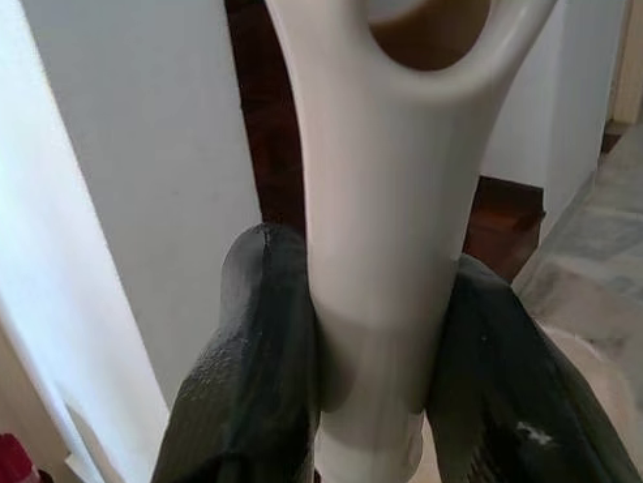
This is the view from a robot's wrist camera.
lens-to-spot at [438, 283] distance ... 7.0 centimeters
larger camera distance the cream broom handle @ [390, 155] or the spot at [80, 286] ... The spot at [80, 286]
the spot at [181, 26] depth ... 39.5 centimeters
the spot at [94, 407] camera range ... 69.3 centimeters
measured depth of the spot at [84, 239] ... 44.0 centimeters
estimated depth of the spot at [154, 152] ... 40.8 centimeters
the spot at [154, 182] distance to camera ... 41.6 centimeters
